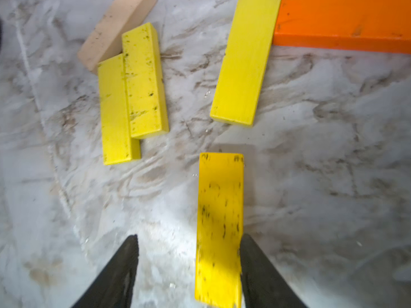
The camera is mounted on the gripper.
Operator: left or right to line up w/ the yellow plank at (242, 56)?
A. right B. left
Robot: A. right
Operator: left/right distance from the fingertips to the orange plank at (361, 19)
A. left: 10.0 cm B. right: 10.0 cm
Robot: B. right: 10.0 cm
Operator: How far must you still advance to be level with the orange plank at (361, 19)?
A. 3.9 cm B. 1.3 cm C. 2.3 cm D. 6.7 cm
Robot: D. 6.7 cm
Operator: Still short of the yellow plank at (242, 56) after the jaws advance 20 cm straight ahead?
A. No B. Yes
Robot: A. No
